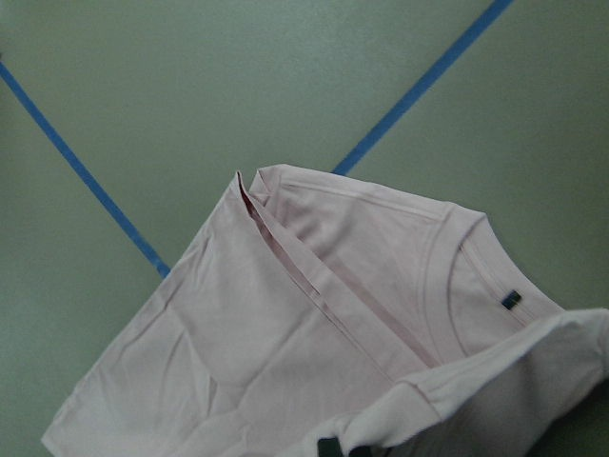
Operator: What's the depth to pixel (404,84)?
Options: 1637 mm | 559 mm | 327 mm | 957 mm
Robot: 327 mm
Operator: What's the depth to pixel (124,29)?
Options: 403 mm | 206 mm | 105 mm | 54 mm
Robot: 403 mm
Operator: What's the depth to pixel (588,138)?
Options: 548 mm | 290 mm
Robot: 290 mm
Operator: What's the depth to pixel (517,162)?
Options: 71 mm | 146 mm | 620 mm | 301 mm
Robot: 301 mm
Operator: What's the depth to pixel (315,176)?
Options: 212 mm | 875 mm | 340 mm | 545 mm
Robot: 340 mm
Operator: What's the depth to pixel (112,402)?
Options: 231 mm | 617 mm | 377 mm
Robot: 377 mm
